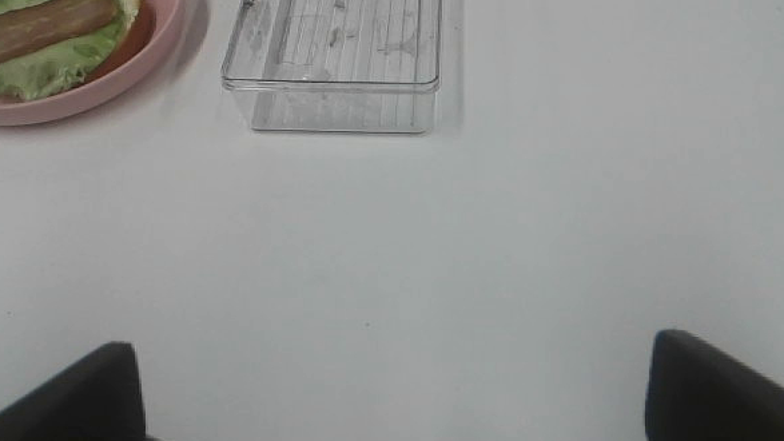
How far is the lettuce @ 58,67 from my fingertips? approx. 40.6 centimetres
